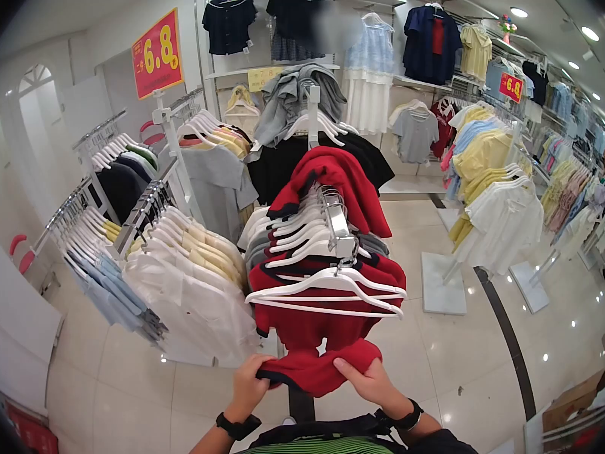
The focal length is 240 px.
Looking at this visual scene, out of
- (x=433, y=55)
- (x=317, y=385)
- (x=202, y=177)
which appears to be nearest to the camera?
(x=317, y=385)

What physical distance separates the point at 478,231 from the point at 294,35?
1886 mm

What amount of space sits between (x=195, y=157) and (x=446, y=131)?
7.349ft

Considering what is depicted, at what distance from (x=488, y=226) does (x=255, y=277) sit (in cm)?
113.6

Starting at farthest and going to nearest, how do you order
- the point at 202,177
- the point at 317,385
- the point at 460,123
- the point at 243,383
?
the point at 460,123, the point at 202,177, the point at 243,383, the point at 317,385

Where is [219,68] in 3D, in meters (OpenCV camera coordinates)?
(-0.827, -1.564, 1.821)

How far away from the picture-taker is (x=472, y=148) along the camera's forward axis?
103.4cm

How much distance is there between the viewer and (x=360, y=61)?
153.5 centimetres

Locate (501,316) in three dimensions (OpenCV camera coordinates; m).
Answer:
(1.657, 0.760, 1.319)

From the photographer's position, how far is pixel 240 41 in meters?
1.410

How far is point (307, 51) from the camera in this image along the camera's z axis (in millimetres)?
1514

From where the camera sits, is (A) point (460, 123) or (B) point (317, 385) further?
(A) point (460, 123)

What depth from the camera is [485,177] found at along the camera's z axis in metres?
0.940

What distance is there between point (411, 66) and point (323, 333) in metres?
2.220

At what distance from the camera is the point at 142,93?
1.699ft

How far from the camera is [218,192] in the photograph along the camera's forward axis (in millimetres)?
866

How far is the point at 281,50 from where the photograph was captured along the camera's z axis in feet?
4.783

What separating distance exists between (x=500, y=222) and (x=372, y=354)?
3.683 ft

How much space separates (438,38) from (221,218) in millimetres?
2116

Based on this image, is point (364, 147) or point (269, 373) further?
point (364, 147)

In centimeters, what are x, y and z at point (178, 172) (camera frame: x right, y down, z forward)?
(-40.8, -17.8, 68.1)

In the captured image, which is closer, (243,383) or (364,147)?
(243,383)

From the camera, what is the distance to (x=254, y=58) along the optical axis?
5.916 ft
